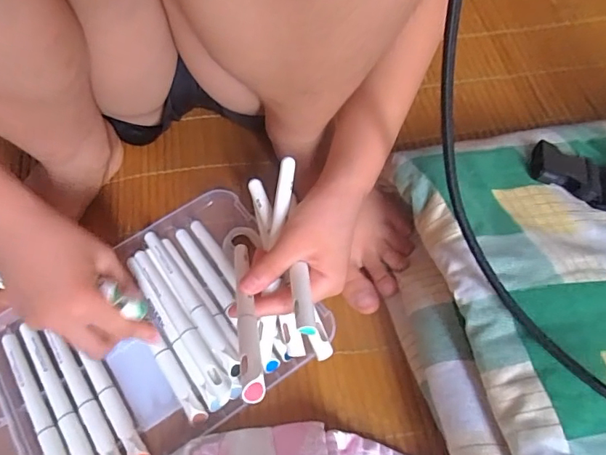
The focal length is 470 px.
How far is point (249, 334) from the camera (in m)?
0.282
